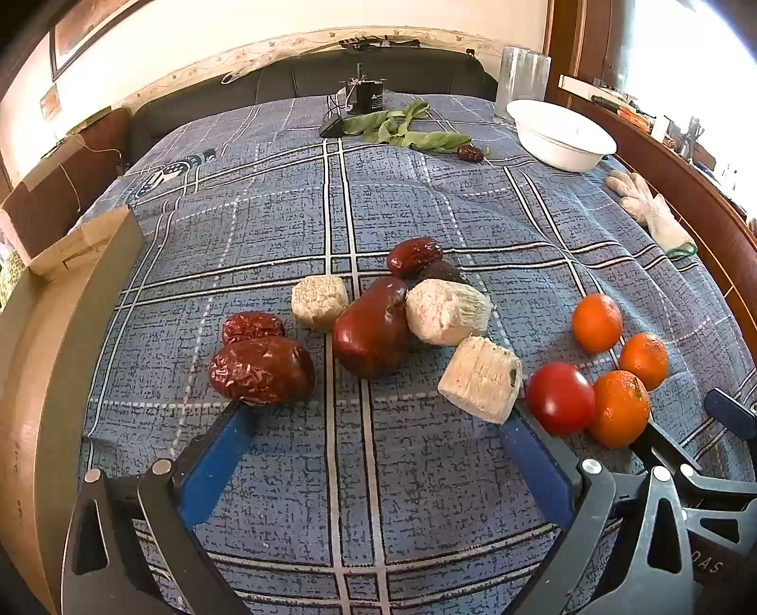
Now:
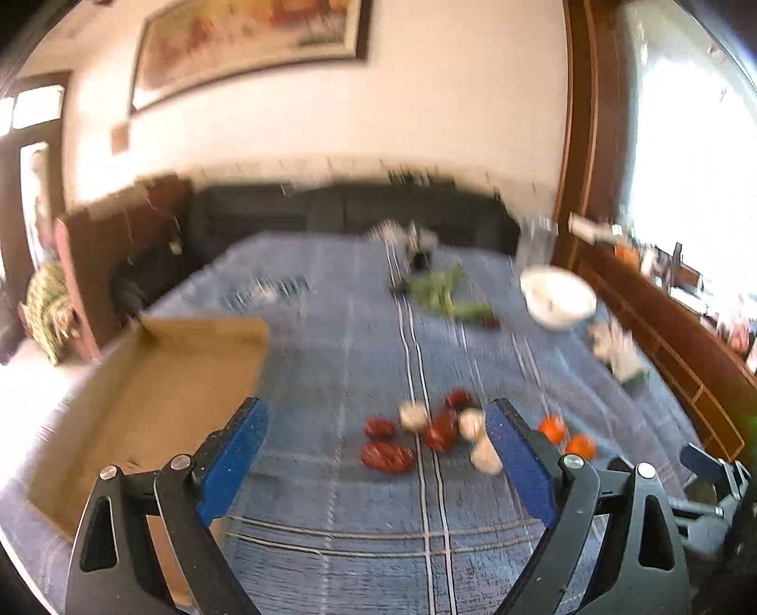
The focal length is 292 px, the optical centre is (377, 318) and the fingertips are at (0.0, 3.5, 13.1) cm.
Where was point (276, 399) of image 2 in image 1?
[123, 308]
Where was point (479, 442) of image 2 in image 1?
[457, 346]
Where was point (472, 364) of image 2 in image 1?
[441, 202]
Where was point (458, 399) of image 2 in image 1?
[413, 258]
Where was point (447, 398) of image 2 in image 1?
[392, 257]
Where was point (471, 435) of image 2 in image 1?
[433, 333]
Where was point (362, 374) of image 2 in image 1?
[251, 240]
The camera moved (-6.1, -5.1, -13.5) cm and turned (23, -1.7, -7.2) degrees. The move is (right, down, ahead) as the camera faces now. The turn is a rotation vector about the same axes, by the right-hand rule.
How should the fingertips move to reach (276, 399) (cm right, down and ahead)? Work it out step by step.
Same point in image 1: (123, 308)
Lens distortion: too large to triangulate
Estimated depth ≈ 27.9 cm
Right of the camera ≈ -10.4 cm
Down from the camera ≈ 8.3 cm
From the fingertips = (right, down, depth) - fingertips = (-10.4, 8.3, 27.9) - (0.0, 3.5, 13.1) = (-10.4, 4.8, 14.8) cm
Between the fingers? no
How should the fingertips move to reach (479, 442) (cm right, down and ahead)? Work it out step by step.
Same point in image 1: (457, 346)
Lens distortion: too large to triangulate
Estimated depth ≈ 22.7 cm
Right of the camera ≈ 9.0 cm
Down from the camera ≈ 10.8 cm
From the fingertips = (right, down, depth) - fingertips = (9.0, 10.8, 22.7) - (0.0, 3.5, 13.1) = (9.0, 7.3, 9.6) cm
Between the fingers? no
